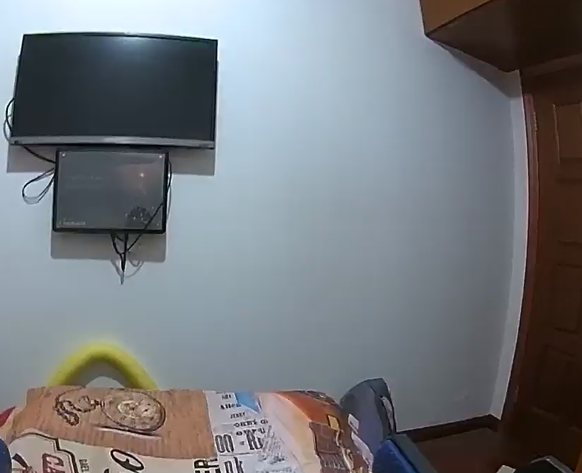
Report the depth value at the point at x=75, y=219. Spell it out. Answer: one hundred thirty-two centimetres
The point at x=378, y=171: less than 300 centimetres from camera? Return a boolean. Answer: true
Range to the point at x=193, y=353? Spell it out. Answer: one hundred fifty-five centimetres
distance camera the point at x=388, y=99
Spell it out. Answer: one hundred eighty-eight centimetres
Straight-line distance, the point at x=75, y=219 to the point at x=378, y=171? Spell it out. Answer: one hundred twenty-three centimetres
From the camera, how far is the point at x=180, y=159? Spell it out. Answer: one hundred fifty-three centimetres
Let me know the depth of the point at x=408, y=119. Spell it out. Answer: one hundred ninety-three centimetres
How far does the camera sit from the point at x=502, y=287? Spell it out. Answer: two hundred twenty centimetres
